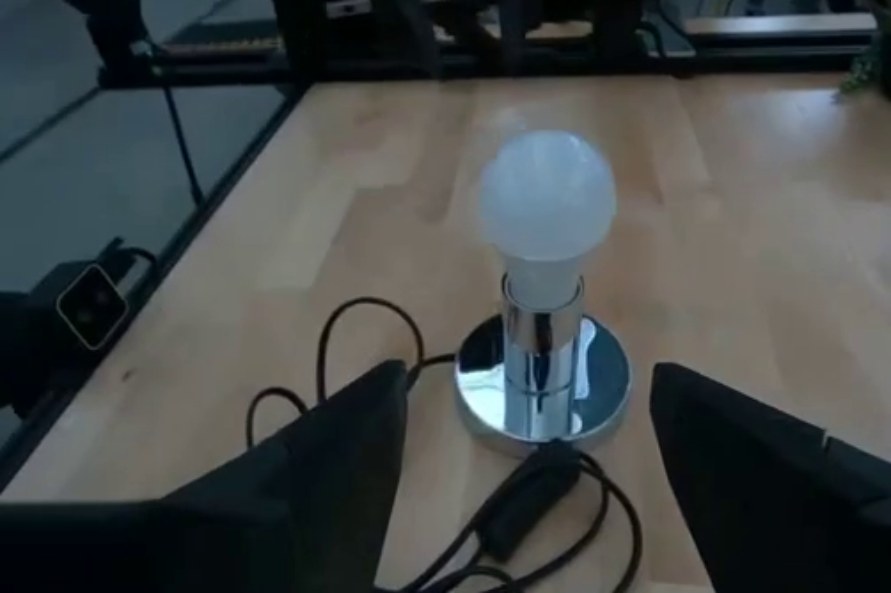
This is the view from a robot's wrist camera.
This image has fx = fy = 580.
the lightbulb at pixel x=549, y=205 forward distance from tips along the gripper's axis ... 12.7 centimeters
